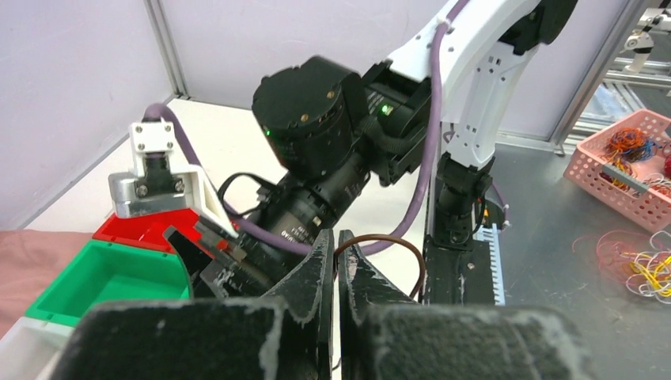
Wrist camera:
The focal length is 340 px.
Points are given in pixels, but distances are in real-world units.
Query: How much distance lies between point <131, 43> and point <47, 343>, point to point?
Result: 67 centimetres
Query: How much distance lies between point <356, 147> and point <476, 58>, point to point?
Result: 16 centimetres
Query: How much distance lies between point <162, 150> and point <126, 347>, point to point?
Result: 17 centimetres
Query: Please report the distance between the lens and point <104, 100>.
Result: 76 centimetres
